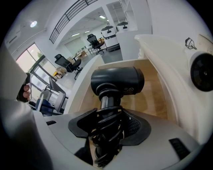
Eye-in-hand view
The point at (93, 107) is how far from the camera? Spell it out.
Sixteen centimetres
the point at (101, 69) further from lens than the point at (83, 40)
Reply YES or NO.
NO
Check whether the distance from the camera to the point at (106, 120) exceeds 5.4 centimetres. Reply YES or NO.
YES
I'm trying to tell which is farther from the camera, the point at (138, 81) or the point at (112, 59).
The point at (112, 59)
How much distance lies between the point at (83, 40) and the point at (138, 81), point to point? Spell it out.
Six hundred twenty-two centimetres
